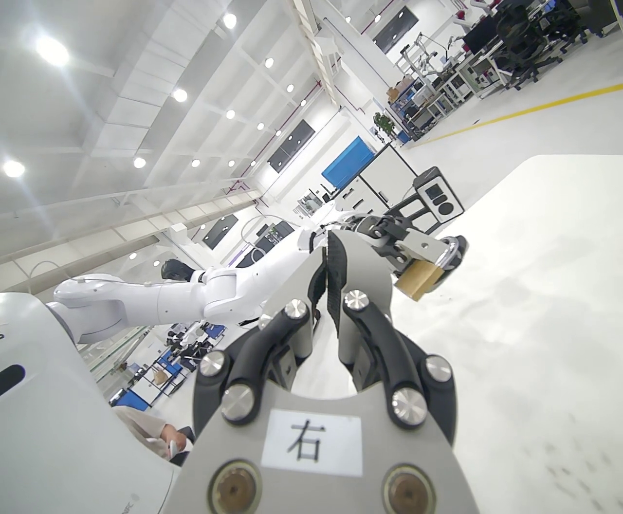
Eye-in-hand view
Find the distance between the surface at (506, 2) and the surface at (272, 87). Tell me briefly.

About 4.66 meters.

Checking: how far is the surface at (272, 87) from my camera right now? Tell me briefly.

Looks like 5.66 meters.

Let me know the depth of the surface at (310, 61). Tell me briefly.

I'd say 5.88 meters.

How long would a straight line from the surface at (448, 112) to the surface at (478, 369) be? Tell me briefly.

approx 6.43 meters

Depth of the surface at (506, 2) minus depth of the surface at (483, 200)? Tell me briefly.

It's 2.20 meters farther away.

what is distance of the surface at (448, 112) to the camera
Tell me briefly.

The camera is 5.10 meters from the surface at (448, 112).

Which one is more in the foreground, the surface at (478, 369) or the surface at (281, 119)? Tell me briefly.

The surface at (478, 369), by the look of it.

